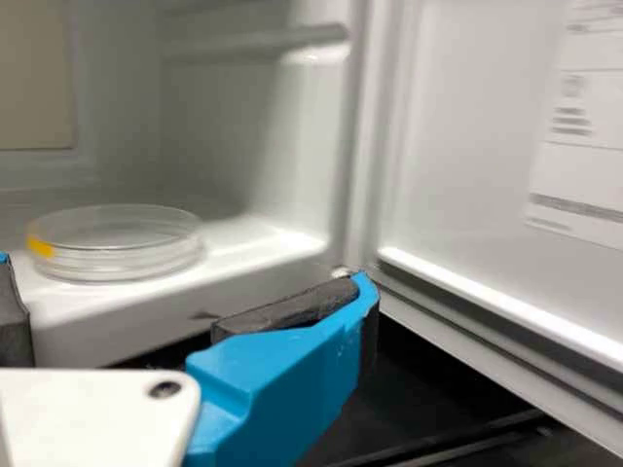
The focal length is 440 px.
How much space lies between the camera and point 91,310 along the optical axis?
0.717ft

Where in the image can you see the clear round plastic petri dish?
[115,240]

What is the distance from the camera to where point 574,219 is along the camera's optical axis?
189mm

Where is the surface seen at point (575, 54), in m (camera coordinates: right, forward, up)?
(0.110, 0.181, 0.072)

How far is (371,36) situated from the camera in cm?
27.7

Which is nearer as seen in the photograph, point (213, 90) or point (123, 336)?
point (123, 336)

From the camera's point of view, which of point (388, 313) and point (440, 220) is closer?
point (440, 220)

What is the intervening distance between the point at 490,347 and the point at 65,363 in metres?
0.216

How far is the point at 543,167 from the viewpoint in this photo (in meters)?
0.198

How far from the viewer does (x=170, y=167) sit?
1.640 feet

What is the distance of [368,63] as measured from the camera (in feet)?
0.929

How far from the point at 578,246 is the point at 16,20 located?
1.541ft

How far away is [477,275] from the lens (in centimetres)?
23.6

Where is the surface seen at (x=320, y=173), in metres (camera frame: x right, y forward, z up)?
(0.009, 0.320, 0.041)

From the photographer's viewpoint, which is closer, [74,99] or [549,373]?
[549,373]

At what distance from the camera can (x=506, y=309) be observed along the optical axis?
0.697 feet

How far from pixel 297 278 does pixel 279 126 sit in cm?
12.5

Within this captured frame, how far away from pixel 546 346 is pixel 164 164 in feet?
1.417
